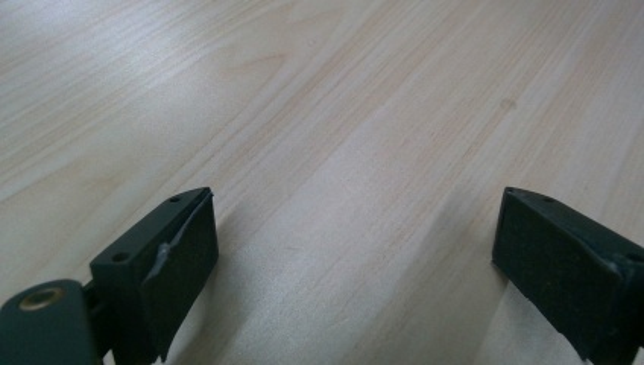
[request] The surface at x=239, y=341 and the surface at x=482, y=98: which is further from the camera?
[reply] surface at x=482, y=98
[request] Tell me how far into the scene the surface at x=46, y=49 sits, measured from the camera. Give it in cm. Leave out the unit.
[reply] 15.1
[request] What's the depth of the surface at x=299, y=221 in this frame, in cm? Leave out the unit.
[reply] 11.3
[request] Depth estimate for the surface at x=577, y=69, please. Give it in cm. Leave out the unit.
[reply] 14.7
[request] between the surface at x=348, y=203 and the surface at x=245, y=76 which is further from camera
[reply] surface at x=245, y=76
